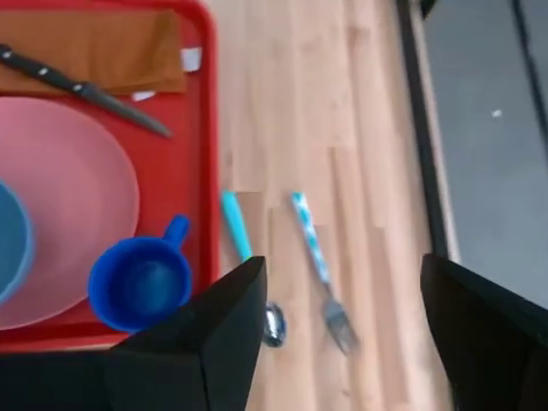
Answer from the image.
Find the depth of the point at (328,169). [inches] Looks like 20.3 inches.
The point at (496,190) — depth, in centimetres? Its depth is about 159.6 centimetres.
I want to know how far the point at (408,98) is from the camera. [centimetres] 57.1 centimetres or so.
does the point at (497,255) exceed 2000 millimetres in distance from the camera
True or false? false
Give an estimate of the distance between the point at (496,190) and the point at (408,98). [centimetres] Estimated: 130.0 centimetres.
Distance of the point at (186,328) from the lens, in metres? The camera is 0.065 metres from the point at (186,328).
